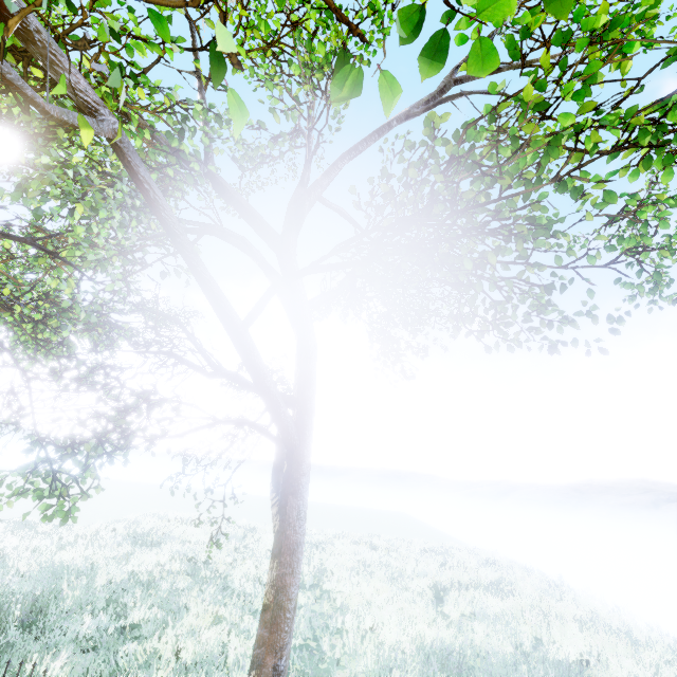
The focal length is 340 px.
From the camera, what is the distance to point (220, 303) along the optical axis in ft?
15.1

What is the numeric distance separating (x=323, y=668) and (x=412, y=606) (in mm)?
7260

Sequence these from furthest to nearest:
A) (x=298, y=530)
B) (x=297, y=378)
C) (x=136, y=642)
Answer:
(x=136, y=642) → (x=297, y=378) → (x=298, y=530)

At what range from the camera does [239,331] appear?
4.88 metres

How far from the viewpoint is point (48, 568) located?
51.6 feet

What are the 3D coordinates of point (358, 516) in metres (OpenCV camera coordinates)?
(3.20, 29.14, 55.34)

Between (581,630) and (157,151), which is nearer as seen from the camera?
(157,151)

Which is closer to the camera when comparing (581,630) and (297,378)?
(297,378)

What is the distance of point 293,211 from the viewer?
22.3 feet

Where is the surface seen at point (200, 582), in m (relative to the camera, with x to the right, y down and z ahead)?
(-7.09, 12.53, 17.39)

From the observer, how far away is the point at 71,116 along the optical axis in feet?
8.60

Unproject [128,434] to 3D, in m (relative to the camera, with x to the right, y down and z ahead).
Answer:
(-4.19, 1.91, 6.75)

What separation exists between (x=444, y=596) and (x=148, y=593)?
16174mm

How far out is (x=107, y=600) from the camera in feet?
46.7

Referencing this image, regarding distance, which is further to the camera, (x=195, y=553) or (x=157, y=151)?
(x=195, y=553)

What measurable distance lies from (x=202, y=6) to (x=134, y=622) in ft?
60.3

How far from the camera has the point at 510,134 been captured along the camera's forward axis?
2994mm

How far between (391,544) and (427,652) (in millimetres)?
22077

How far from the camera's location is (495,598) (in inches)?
795

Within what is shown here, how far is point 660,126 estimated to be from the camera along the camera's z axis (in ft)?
9.35

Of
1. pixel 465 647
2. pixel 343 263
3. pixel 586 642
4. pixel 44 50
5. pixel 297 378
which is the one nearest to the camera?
pixel 44 50

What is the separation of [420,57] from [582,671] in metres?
18.9

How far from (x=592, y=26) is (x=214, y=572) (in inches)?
943
